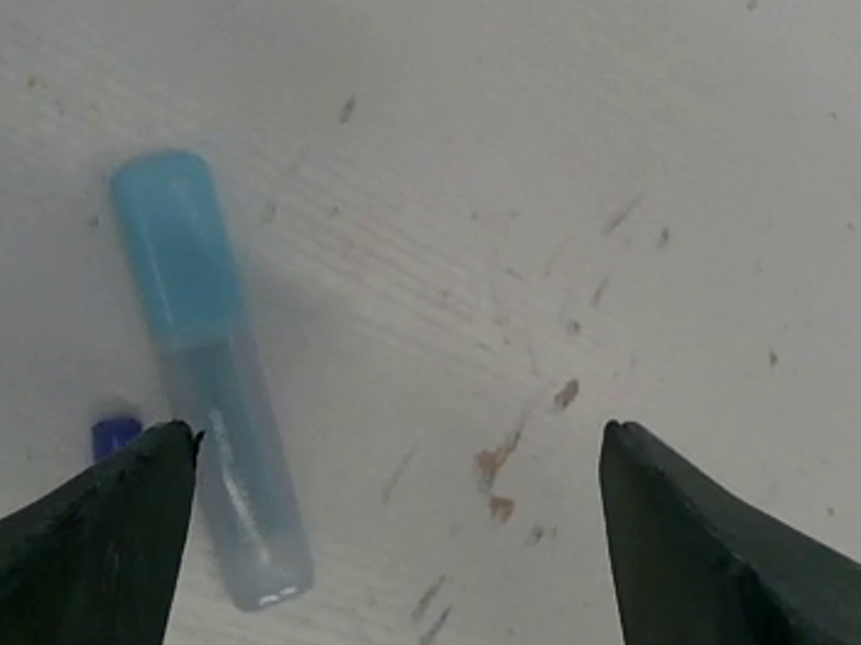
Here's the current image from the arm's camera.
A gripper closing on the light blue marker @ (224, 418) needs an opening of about 2.3 cm.
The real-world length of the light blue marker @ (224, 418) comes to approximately 12.3 cm.
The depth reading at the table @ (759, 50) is 28.7 cm.
